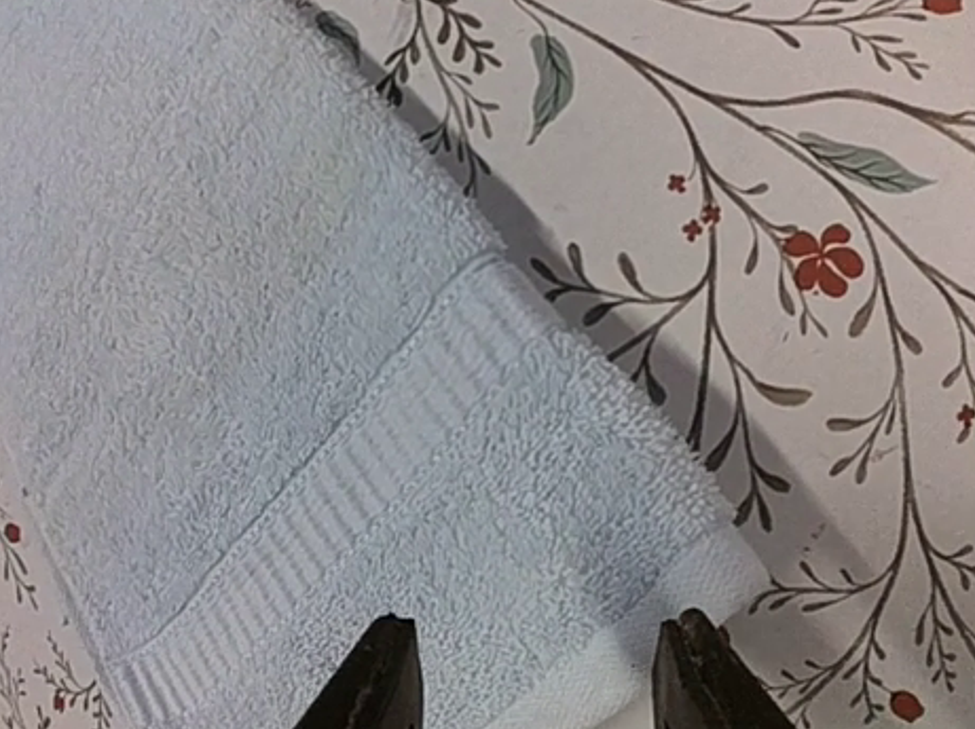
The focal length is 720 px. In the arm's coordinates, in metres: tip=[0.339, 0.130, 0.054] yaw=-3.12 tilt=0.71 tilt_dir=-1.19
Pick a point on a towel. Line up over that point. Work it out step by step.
Towel: pixel (297, 417)
Going straight down, the gripper lands at: (592, 591)
Gap right in the image ≈ -0.070 m
Gap up in the image ≈ 0.035 m
Image right, in the arm's axes = (cos(yaw), sin(yaw)) = (cos(-3.12), sin(-3.12)) = (-1.000, -0.022)
Image up, in the arm's axes = (-sin(yaw), cos(yaw)) = (0.022, -1.000)
Move = gap right × image right + gap up × image up = -0.070 × (-1.000, -0.022) + 0.035 × (0.022, -1.000) = (0.071, -0.033) m
Goal = tip + move = (0.339, 0.130) + (0.071, -0.033) = (0.410, 0.097) m
Distance to move = √(0.071² + (-0.033)²) = 0.078 m
Lined up before the move (within 0.02 m)? 0.078 ≥ 0.02, so no
